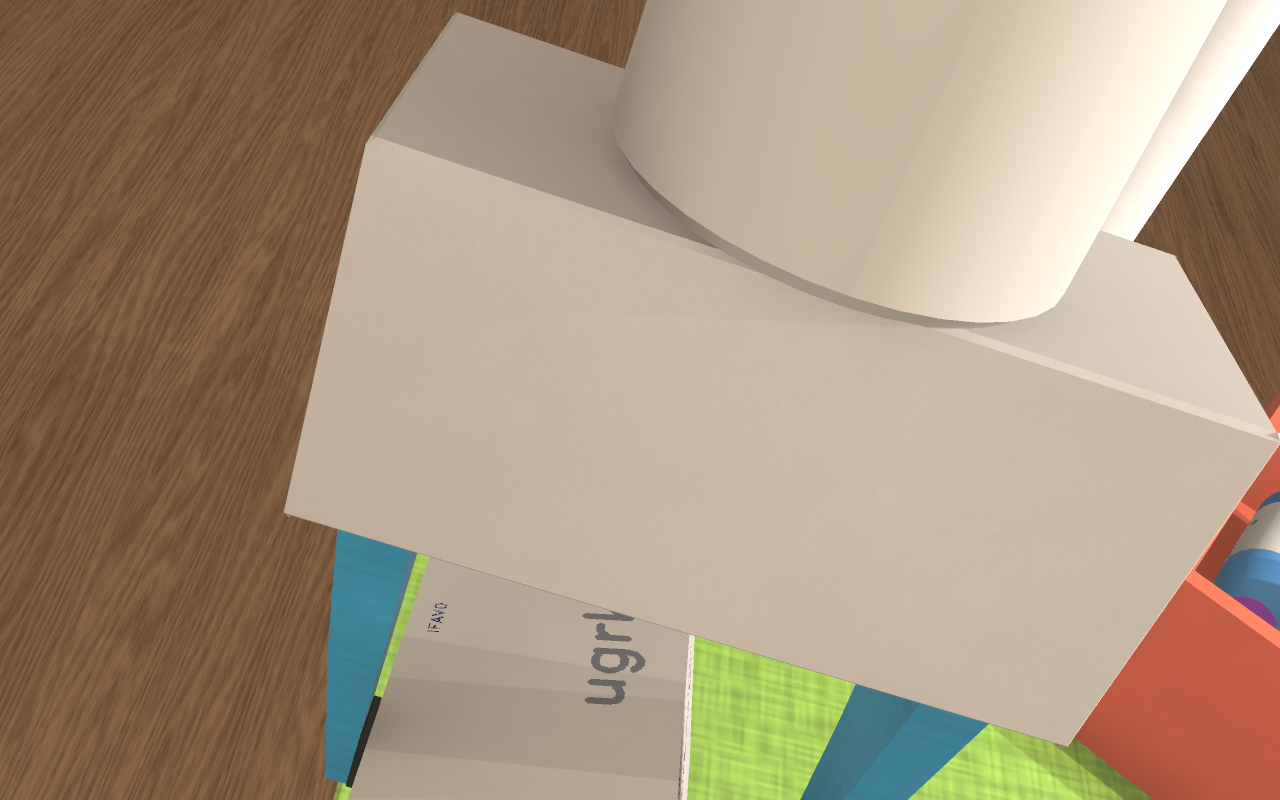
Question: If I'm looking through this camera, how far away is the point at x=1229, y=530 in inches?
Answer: 32.5in

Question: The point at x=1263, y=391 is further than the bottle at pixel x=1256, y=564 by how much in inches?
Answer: 74.1in

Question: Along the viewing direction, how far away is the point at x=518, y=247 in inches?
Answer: 6.9in

